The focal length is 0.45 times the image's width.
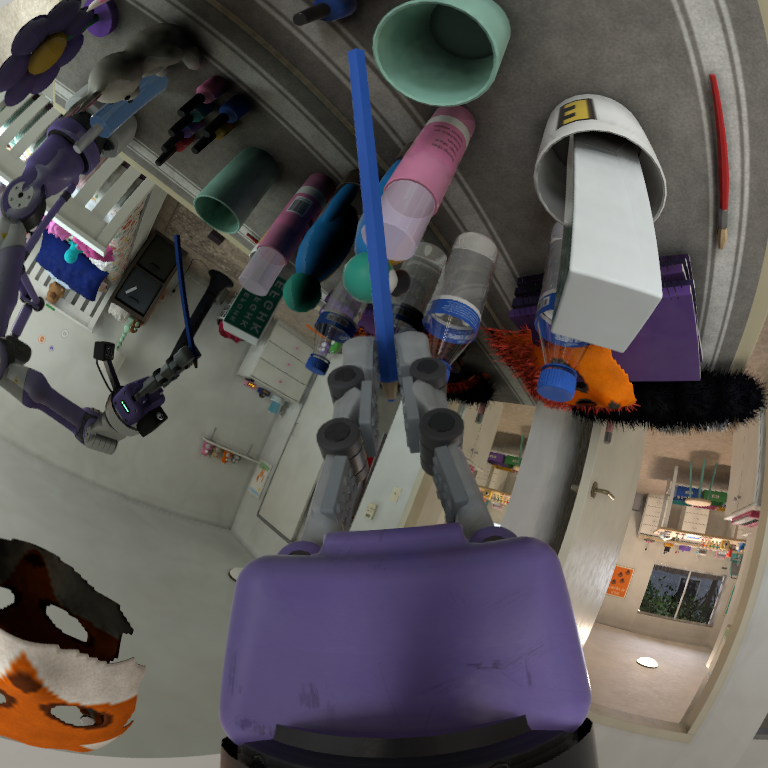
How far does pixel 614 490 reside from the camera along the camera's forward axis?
114.3 cm

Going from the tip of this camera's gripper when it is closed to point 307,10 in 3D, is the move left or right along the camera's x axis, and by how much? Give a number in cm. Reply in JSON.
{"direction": "left", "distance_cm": 5.6}

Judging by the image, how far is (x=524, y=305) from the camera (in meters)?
0.410

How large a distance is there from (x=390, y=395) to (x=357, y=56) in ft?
0.506

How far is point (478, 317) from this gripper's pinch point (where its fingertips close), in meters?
0.266

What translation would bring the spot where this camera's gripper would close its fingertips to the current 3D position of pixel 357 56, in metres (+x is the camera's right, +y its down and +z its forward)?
(-0.013, -0.138, -0.030)

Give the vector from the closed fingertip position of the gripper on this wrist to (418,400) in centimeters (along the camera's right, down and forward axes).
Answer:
(0.9, 1.0, -2.6)

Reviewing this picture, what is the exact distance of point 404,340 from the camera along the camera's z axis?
12.8 centimetres

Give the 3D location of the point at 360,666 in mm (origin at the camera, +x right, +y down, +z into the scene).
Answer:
(-4, 43, 39)

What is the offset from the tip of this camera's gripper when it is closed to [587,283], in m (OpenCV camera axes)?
(0.095, -0.043, 0.008)

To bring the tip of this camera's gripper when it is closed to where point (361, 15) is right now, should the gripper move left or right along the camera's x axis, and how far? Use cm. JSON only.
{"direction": "left", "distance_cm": 2.1}

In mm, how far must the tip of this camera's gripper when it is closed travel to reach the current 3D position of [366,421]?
35

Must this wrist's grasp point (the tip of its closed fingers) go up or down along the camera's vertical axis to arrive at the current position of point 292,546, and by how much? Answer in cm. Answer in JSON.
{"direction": "down", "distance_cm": 4.1}

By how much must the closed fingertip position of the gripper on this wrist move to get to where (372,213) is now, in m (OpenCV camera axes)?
(-0.006, -0.061, -0.009)

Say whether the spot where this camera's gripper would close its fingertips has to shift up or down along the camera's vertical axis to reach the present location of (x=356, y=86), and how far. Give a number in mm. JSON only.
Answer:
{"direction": "up", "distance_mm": 121}

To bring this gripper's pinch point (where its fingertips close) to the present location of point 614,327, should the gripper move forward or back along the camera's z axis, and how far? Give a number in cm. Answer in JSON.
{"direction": "forward", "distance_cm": 2.5}

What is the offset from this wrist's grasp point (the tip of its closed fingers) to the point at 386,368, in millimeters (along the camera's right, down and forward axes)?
(0, -2, 8)

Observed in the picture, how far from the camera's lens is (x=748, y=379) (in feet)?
1.027
